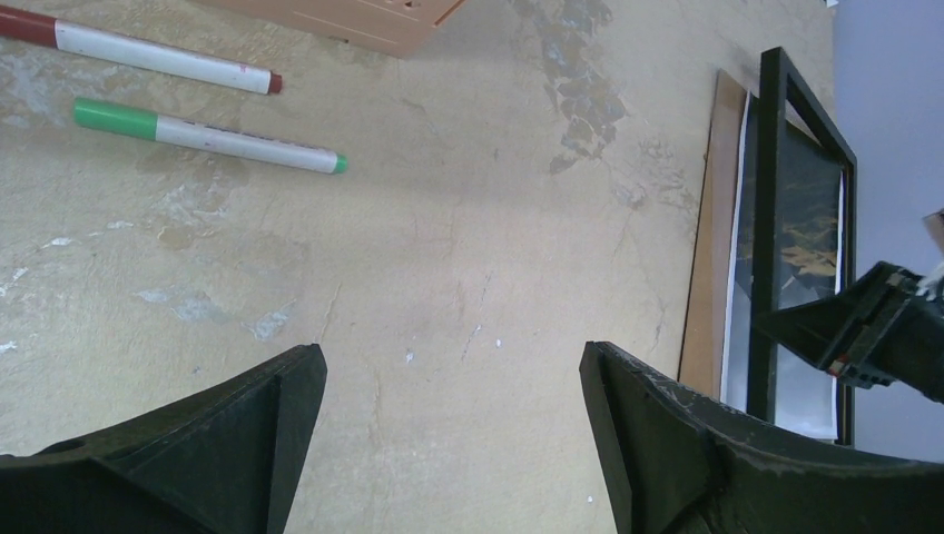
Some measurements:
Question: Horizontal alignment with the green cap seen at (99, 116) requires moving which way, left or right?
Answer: left

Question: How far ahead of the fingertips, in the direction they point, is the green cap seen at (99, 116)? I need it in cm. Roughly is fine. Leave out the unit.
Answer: 11

